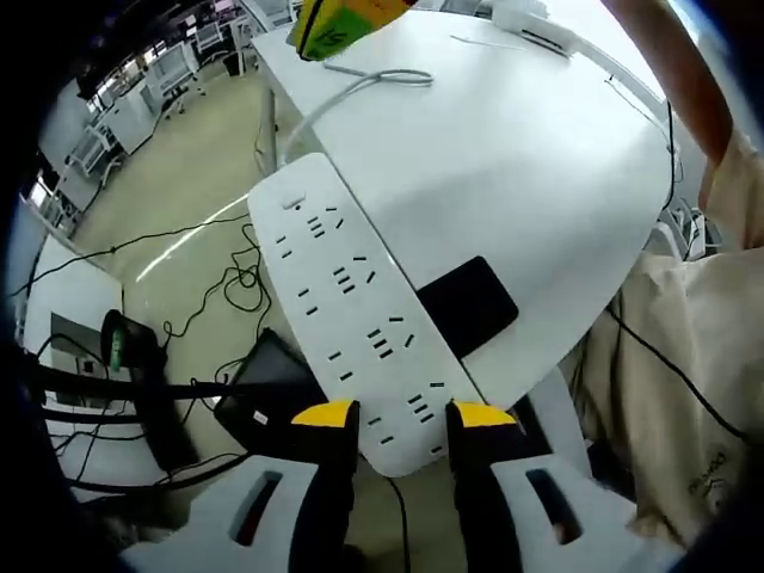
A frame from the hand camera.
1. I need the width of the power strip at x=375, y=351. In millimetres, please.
71 mm
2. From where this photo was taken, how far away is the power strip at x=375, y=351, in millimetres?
131 mm
